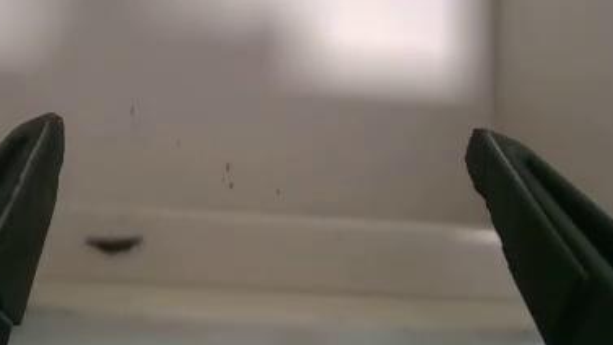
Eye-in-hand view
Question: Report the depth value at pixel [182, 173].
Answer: 28.8cm.

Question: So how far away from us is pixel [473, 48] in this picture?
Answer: 33.0cm.

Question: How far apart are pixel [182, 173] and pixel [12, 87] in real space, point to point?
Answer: 10.1cm.

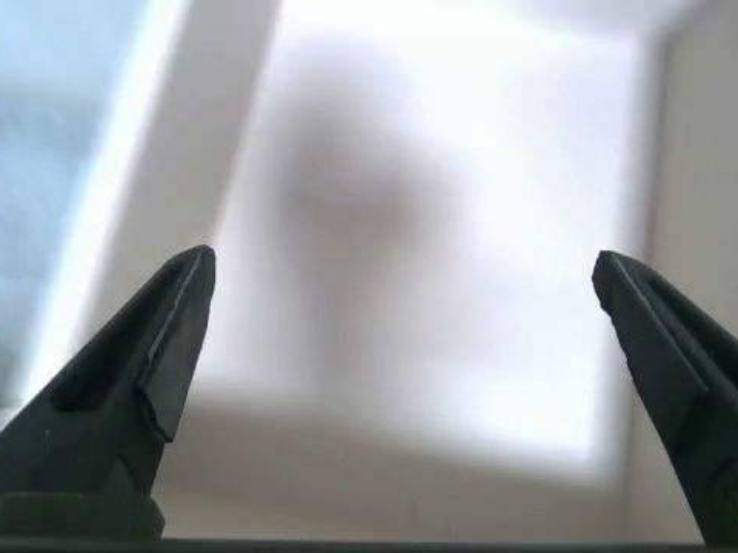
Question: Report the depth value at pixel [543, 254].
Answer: 38.6cm.

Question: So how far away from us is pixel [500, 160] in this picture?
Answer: 40.2cm.

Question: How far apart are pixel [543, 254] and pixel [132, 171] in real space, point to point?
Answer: 28.8cm.

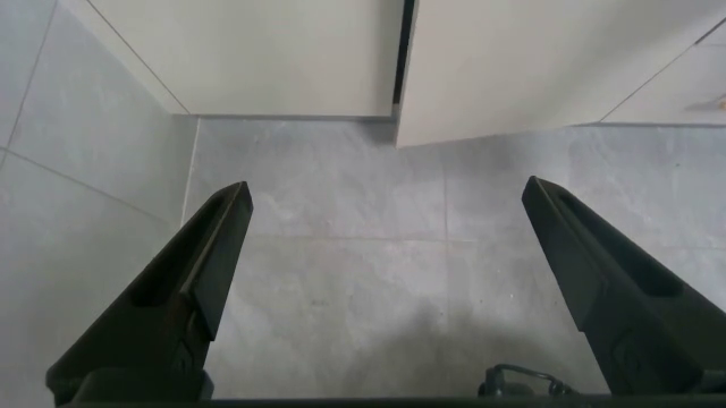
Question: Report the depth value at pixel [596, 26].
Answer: 49.2cm.

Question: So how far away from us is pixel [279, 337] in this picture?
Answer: 72.1cm.

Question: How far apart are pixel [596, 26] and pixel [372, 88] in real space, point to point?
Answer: 34.1cm.

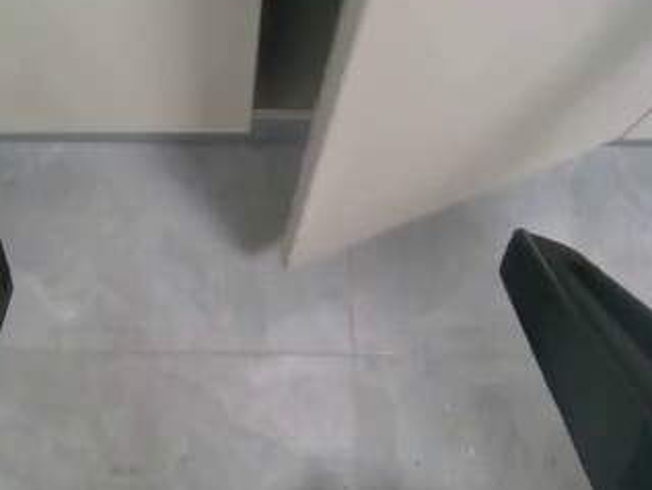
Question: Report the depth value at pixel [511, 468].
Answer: 75.5cm.

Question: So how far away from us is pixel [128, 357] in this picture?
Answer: 74.1cm.

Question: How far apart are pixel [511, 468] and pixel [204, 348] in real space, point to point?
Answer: 36.0cm.

